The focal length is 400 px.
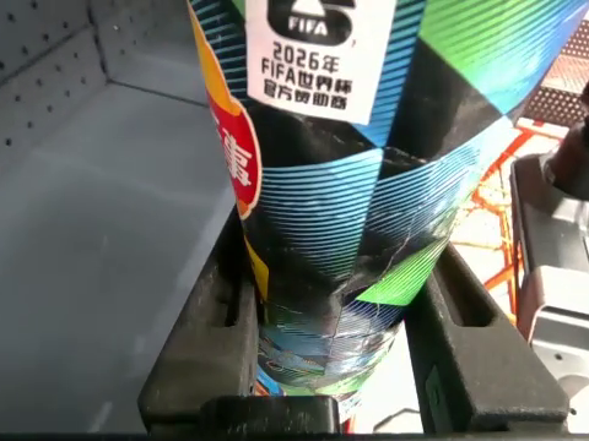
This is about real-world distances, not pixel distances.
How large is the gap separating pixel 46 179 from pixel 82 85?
0.369 ft

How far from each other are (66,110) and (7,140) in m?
0.062

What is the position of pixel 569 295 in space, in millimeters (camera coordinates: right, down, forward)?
(283, 78, 408)

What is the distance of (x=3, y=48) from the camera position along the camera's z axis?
0.933ft

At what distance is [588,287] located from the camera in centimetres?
41.3

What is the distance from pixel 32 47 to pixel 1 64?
0.031 m

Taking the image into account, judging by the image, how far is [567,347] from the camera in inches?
15.85

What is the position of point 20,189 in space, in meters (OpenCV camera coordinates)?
(-0.204, -0.023, 0.295)

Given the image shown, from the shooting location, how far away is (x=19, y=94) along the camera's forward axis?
305 mm

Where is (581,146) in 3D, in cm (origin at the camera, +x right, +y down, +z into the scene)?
(33.3, -8.6, 46.3)

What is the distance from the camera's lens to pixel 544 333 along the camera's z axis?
0.409m

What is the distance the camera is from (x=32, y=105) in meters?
0.320

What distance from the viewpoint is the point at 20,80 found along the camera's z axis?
0.303m

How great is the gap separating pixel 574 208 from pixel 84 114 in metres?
0.550

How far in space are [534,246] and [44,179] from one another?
1.638 ft

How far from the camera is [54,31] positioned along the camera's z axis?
32.5cm

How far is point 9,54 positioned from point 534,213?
1.848 feet

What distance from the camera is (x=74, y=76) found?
13.99 inches
